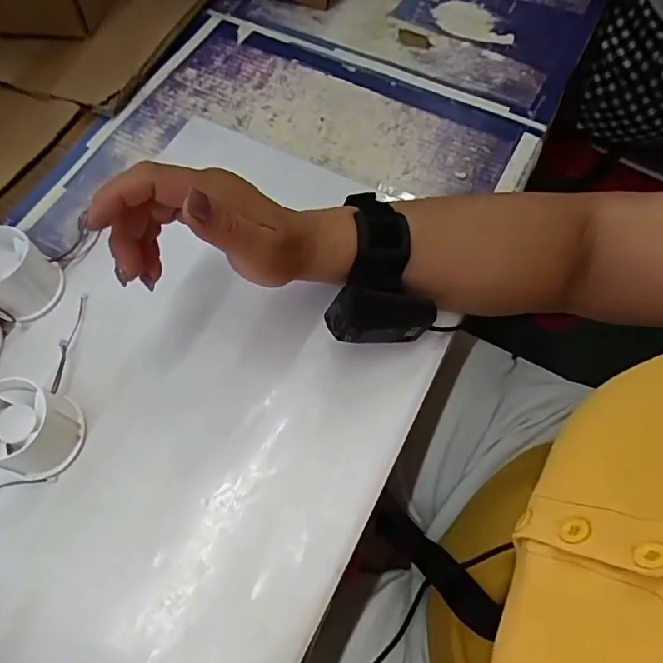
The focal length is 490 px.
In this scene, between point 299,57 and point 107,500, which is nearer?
point 107,500

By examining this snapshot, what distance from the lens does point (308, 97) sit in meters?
0.458

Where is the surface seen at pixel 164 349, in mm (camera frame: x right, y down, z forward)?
(-125, 13, 348)

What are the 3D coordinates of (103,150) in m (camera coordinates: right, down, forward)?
(-0.211, -0.166, 0.423)

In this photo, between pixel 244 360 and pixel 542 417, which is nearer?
pixel 244 360

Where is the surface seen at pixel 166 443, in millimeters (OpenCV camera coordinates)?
(-123, 82, 348)

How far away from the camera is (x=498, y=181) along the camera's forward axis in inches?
17.00

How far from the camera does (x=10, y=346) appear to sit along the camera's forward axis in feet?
1.125

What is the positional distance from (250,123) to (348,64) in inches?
4.83

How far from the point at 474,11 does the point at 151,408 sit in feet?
1.708

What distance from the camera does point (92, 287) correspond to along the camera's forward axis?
14.05 inches

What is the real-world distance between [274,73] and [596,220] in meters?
0.318

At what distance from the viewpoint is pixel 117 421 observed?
34.1 cm

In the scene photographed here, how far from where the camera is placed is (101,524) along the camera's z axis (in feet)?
1.056

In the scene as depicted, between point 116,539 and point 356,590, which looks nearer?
point 116,539

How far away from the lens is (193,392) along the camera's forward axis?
1.161 ft

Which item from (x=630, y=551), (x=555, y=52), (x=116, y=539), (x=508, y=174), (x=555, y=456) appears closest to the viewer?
(x=630, y=551)

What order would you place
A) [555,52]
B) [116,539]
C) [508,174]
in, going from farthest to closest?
[555,52], [508,174], [116,539]

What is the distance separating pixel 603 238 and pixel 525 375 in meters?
0.209

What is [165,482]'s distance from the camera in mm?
342

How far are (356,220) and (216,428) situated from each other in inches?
7.06

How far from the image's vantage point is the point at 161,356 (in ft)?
1.142

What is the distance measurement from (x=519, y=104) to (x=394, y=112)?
0.384 ft
